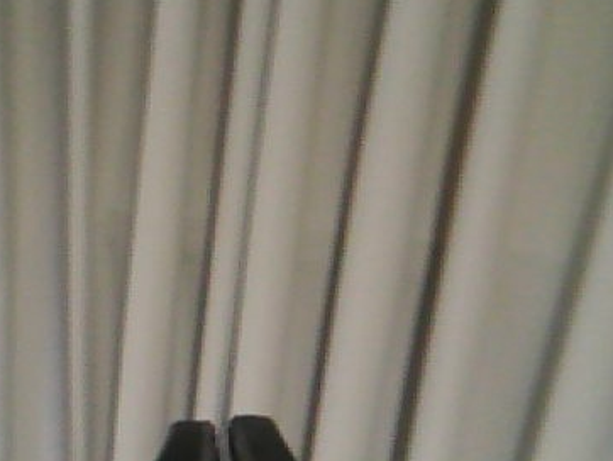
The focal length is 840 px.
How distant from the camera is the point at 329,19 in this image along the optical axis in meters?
0.90

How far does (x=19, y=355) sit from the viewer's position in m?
0.91

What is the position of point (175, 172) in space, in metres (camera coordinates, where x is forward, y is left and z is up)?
(0.900, 0.141, 0.063)

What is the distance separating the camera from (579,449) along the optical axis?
96.1 cm

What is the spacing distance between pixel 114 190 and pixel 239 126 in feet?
0.54

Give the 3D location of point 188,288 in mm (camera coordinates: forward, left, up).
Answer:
(969, 136, -68)

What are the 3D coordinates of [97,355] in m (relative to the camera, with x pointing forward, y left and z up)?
(0.966, 0.245, -0.147)

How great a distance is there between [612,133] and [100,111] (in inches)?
21.51

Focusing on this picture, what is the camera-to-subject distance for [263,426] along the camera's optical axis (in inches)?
4.34

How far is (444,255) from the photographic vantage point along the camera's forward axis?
0.94 m

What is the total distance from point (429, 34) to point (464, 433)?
1.449 ft

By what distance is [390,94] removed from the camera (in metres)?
0.90

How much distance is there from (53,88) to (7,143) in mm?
78

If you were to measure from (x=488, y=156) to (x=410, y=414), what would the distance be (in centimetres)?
31.5

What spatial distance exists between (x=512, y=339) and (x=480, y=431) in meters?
0.11

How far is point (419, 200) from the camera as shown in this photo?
93.0 centimetres

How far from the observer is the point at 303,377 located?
0.99 m

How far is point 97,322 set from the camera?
3.137 ft
